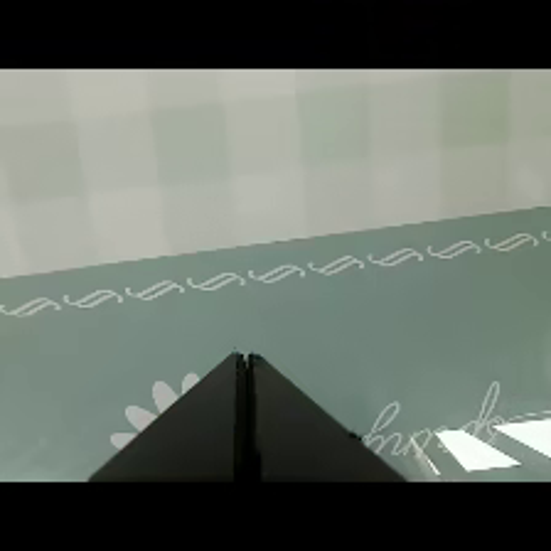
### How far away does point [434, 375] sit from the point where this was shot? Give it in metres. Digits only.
0.363

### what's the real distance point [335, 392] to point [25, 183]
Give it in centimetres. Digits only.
21.4

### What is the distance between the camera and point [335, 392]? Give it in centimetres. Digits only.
36.0

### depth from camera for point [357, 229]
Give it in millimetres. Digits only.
338

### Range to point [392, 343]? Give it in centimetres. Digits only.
35.6

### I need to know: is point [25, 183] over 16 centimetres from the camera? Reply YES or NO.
YES

